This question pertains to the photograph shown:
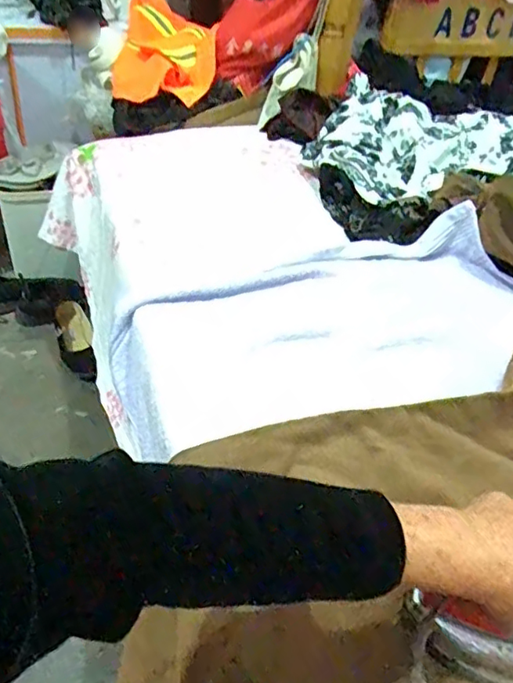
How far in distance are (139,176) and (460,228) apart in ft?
1.765

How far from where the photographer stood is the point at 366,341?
27.17 inches

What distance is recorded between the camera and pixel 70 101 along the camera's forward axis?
1.315 m

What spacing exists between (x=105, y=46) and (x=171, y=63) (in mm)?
252

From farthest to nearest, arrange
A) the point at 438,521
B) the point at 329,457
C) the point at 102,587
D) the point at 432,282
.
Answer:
the point at 432,282 → the point at 329,457 → the point at 438,521 → the point at 102,587

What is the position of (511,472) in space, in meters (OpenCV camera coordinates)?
(0.242, 0.124, 0.559)

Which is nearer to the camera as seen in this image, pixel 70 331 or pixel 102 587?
pixel 102 587

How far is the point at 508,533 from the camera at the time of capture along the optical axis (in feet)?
1.240

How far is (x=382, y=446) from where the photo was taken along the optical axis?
0.568 metres

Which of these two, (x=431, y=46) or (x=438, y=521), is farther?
(x=431, y=46)

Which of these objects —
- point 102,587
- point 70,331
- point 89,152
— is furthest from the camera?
point 70,331

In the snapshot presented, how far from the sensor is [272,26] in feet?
3.874

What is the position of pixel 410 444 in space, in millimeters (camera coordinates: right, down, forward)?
(151, 101, 572)

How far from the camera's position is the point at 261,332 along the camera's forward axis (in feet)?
2.280

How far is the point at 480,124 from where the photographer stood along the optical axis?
3.721 ft

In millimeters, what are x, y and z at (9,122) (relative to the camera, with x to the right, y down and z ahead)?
(-610, -542, 1394)

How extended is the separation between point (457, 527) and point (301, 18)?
112.9cm

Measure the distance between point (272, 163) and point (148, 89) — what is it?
0.356 m

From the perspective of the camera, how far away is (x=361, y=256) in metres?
0.854

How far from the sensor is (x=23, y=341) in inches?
55.81

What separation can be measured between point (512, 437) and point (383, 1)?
3.360 feet

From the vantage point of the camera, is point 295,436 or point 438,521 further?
point 295,436

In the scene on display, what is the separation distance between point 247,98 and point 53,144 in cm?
50.7
